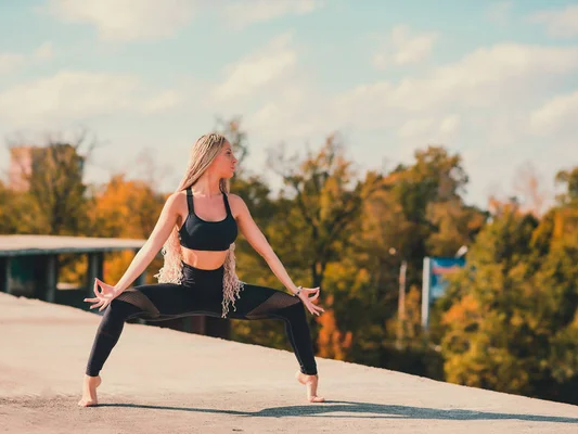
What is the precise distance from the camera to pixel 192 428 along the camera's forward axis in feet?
18.0

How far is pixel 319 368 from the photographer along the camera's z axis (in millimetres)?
8204

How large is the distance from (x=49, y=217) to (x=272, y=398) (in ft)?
207

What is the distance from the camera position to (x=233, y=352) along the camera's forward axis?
29.3 ft

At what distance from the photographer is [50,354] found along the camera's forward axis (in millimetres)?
8760

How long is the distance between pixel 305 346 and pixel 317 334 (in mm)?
56022

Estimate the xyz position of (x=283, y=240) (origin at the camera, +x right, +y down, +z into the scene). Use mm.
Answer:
(-327, 1403, 62624)

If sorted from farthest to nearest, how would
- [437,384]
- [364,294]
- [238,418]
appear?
[364,294] > [437,384] > [238,418]

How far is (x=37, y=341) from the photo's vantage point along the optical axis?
9642mm

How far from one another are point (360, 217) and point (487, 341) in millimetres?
10584

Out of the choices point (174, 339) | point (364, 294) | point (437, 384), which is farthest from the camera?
point (364, 294)

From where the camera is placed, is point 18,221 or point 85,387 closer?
point 85,387

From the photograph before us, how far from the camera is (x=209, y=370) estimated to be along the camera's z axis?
26.0 ft

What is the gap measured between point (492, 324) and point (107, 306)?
181 feet

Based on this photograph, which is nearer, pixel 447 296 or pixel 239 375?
pixel 239 375

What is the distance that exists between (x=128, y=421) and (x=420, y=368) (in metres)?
63.6

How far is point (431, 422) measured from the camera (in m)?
5.90

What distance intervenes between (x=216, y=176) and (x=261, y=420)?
1.46 meters

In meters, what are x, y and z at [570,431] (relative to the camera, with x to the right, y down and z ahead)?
(1.55, 1.18, 5.73)

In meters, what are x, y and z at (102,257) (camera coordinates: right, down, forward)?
(-9.15, 1.99, 51.01)

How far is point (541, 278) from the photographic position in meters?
61.9

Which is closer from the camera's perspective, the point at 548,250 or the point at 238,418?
the point at 238,418

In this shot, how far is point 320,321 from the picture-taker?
2472 inches
